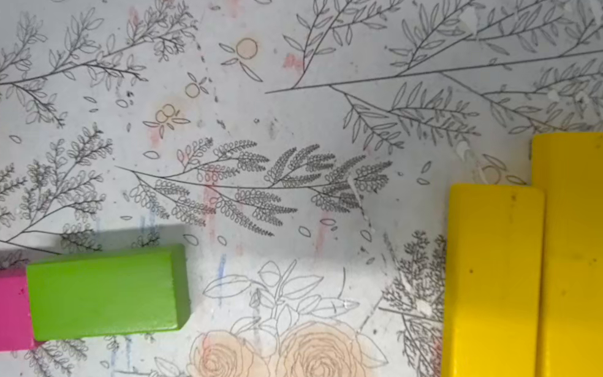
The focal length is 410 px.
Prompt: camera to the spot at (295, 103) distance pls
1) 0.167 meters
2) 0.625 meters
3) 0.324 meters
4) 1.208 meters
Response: 1) 0.167 meters

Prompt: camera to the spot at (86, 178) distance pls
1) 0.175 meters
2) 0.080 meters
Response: 1) 0.175 meters

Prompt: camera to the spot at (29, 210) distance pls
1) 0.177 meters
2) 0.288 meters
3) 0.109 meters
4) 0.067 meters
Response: 1) 0.177 meters

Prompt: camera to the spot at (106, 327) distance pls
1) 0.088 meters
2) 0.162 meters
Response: 2) 0.162 meters

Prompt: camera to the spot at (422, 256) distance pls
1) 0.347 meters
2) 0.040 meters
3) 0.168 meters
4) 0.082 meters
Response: 3) 0.168 meters

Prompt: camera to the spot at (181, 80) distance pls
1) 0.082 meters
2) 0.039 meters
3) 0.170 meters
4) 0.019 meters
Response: 3) 0.170 meters

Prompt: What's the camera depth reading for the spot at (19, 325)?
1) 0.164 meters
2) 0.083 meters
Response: 1) 0.164 meters

